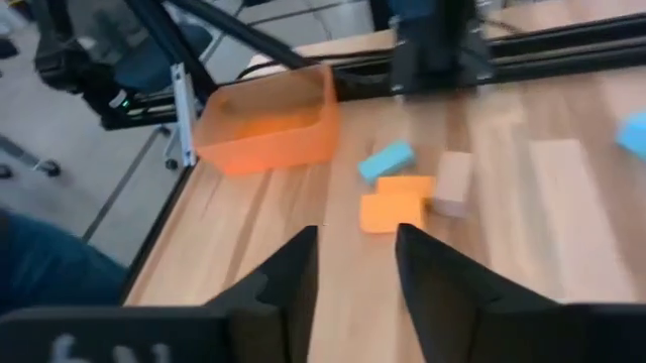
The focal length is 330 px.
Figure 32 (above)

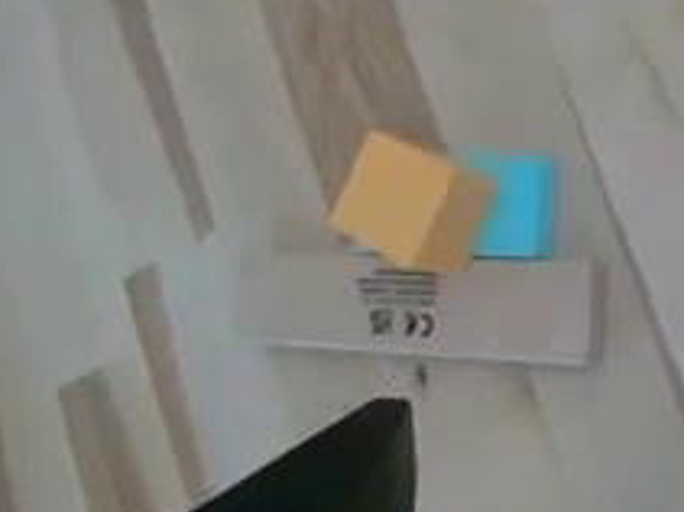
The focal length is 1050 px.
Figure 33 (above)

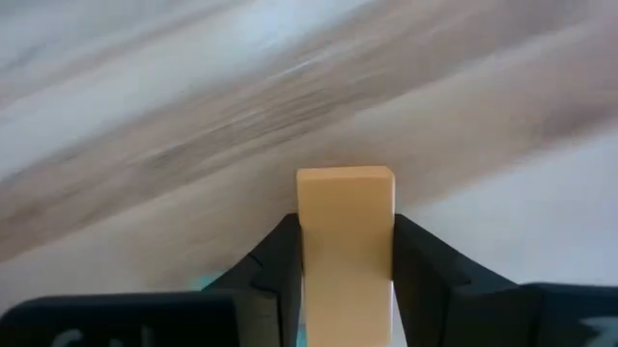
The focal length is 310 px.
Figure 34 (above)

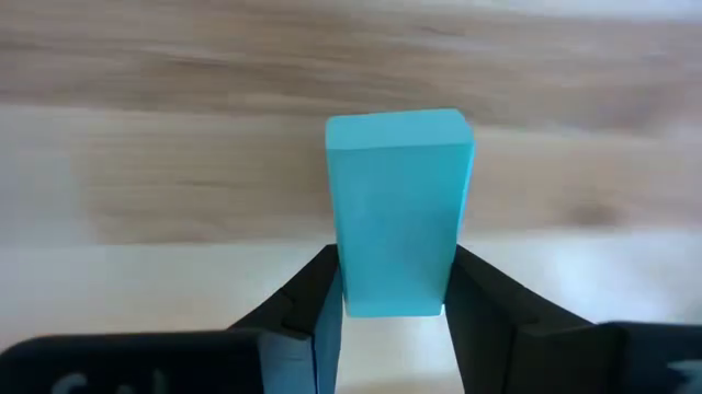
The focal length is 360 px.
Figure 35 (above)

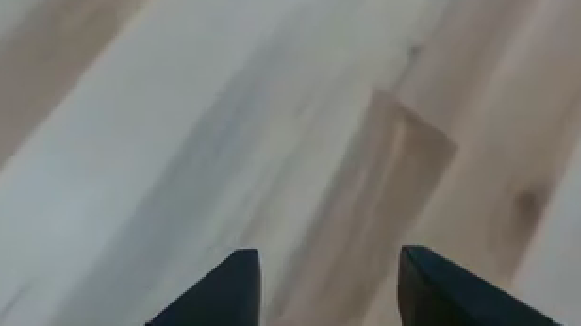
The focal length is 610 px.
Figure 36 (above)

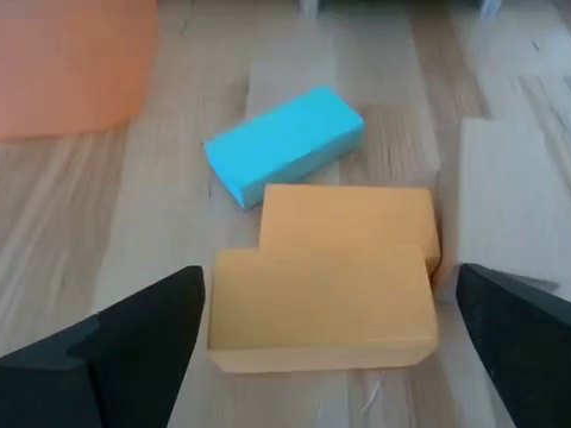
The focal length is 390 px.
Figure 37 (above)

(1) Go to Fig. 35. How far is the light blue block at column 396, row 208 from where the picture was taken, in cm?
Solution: 7 centimetres
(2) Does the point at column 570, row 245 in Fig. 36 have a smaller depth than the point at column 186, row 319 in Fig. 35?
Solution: No
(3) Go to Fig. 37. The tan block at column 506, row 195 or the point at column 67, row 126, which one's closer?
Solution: The tan block at column 506, row 195
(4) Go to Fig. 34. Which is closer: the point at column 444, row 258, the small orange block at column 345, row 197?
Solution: The point at column 444, row 258
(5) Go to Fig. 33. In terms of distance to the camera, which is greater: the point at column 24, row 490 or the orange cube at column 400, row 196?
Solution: The point at column 24, row 490
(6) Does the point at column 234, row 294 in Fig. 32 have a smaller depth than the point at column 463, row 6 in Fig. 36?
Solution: Yes
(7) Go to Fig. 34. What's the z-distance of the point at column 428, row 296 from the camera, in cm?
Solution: 7 centimetres
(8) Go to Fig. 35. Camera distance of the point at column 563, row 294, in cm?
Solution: 17 centimetres
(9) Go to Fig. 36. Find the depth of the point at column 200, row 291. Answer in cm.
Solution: 9 centimetres
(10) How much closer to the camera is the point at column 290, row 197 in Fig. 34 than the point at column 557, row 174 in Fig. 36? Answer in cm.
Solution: 13 centimetres
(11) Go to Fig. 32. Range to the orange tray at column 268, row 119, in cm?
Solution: 53 centimetres
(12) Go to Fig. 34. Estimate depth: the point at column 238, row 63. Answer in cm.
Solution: 11 centimetres
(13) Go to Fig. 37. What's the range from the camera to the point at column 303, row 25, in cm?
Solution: 22 centimetres
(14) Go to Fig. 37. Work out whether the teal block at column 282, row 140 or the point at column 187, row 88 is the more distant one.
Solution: The point at column 187, row 88
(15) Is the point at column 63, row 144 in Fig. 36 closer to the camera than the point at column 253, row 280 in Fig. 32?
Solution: No
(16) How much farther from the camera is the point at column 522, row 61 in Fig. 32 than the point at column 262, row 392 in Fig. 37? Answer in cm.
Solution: 30 centimetres
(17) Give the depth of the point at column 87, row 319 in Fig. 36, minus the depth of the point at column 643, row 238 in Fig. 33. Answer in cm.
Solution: -10 centimetres
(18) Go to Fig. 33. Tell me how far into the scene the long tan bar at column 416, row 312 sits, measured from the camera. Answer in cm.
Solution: 32 centimetres
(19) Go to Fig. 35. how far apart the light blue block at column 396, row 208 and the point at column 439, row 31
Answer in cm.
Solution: 6 centimetres
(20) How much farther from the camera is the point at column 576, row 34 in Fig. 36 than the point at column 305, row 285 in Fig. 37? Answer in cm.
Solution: 17 centimetres
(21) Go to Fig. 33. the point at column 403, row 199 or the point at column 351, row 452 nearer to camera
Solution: The point at column 351, row 452
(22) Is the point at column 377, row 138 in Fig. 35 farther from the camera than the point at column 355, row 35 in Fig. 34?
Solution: No
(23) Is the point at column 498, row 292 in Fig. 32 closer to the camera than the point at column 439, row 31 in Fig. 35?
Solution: Yes
